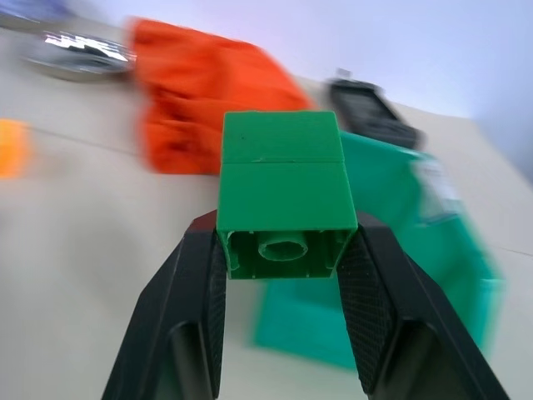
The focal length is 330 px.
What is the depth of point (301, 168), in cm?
8.7
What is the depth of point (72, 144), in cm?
31.6
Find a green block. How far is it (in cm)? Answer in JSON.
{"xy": [286, 193], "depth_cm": 8.2}
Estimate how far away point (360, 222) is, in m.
0.081
